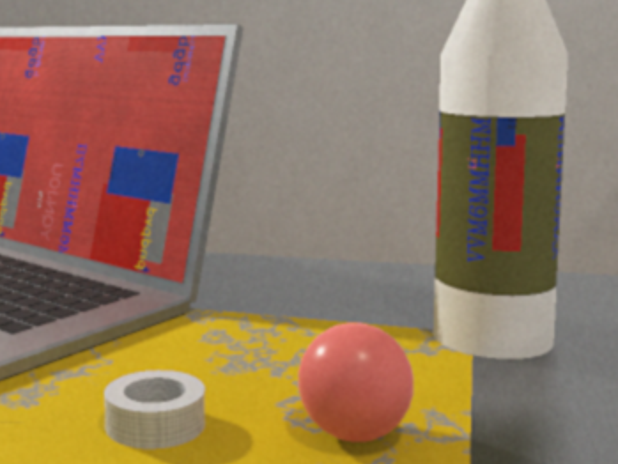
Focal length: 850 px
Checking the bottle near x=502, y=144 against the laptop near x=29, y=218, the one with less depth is the bottle.
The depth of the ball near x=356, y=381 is 407mm.
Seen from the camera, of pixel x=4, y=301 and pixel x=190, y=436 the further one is pixel x=4, y=301.
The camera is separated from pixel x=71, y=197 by 696mm.
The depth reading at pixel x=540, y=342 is 555mm.
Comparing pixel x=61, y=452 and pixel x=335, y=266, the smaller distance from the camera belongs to pixel x=61, y=452.
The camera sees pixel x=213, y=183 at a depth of 617mm.
